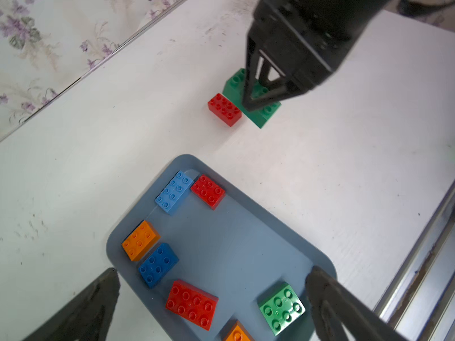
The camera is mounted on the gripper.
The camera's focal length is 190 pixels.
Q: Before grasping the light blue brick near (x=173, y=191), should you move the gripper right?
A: No.
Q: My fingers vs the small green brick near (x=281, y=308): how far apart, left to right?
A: Right 8.4 centimeters.
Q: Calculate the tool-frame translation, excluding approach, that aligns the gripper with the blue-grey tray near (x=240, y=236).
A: Right 4.0 centimeters and down 13.4 centimeters.
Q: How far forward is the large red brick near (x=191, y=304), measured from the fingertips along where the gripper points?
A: 8.7 centimeters.
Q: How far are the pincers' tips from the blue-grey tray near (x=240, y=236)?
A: 21.1 centimeters.
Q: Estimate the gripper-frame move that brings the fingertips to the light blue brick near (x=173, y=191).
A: Left 6.7 centimeters, down 8.8 centimeters and forward 20.4 centimeters.
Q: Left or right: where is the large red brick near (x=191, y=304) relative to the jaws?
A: Left.
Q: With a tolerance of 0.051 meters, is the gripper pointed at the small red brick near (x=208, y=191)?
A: No.
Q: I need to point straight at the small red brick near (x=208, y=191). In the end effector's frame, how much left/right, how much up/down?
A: Left 1.0 centimeters and down 8.5 centimeters.
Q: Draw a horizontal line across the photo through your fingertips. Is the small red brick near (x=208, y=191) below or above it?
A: Above.
